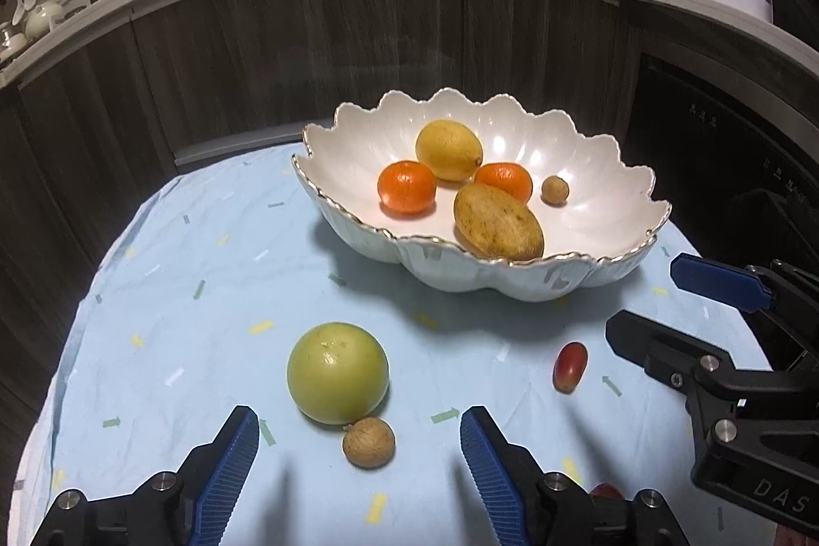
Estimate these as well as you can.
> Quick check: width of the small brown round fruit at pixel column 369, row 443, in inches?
0.9in
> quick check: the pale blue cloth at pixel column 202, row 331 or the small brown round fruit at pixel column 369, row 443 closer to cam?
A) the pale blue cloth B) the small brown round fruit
B
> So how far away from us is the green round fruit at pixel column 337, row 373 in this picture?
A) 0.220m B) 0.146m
B
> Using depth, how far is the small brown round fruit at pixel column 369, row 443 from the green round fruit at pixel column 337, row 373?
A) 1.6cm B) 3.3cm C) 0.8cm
B
